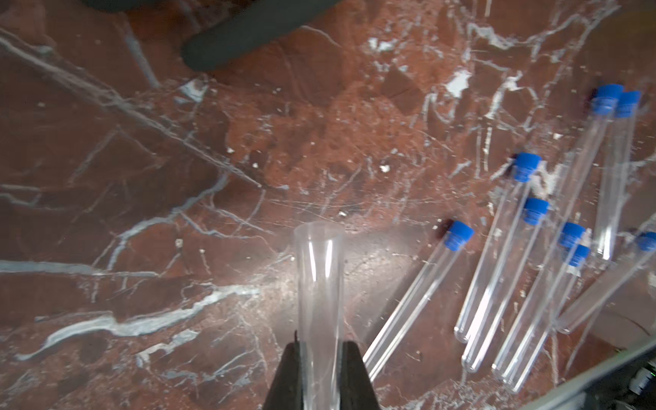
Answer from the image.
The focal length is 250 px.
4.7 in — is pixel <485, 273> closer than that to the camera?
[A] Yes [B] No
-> [B]
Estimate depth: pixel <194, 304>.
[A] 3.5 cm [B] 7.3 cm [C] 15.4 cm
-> [C]
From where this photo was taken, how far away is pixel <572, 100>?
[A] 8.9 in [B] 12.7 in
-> [A]
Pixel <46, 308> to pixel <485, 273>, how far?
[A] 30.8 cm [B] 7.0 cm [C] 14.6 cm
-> [A]
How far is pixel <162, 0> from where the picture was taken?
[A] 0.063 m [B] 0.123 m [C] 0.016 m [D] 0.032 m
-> [B]
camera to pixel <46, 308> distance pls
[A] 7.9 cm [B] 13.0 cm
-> [B]
